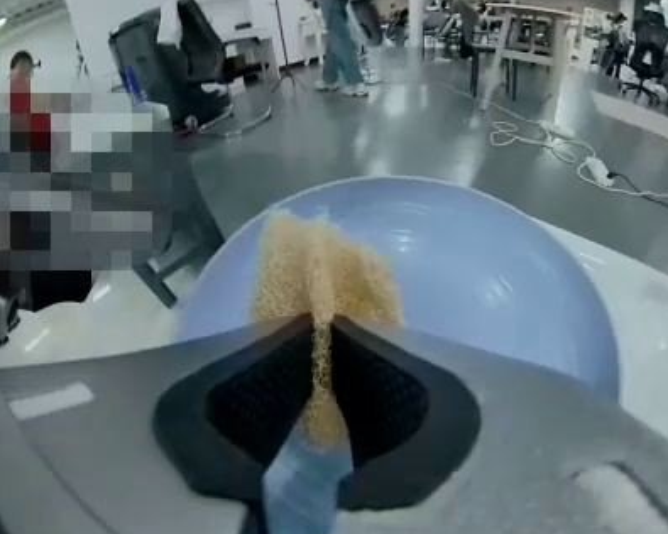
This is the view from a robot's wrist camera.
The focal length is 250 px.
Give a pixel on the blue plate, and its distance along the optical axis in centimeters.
<501, 259>, 18cm
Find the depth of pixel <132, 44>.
About 107cm from the camera.
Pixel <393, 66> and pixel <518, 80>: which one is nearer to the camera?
Pixel <518, 80> is in front.
